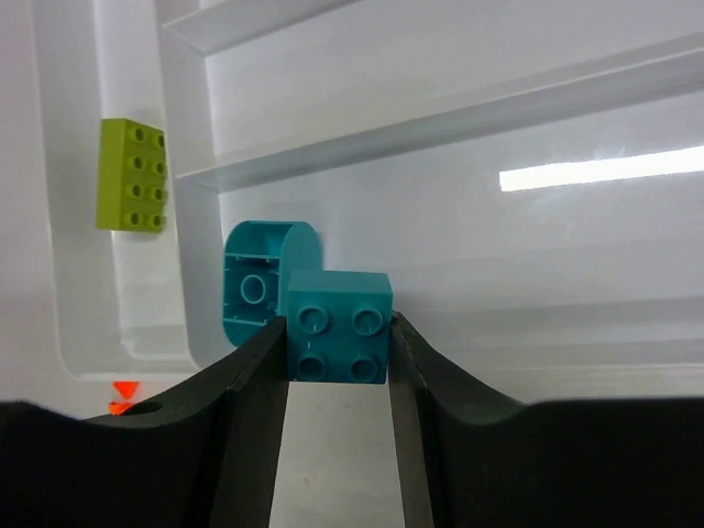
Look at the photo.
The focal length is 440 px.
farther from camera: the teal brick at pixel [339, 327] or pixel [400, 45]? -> pixel [400, 45]
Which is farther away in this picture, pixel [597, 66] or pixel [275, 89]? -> pixel [275, 89]
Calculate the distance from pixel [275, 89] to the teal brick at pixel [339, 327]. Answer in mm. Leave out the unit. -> 160
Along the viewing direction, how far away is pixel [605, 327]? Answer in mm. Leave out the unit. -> 180
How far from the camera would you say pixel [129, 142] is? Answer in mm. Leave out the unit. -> 243
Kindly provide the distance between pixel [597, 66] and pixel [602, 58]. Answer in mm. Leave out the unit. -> 3
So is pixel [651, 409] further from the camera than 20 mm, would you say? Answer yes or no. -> yes
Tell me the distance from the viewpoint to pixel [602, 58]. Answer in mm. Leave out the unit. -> 177
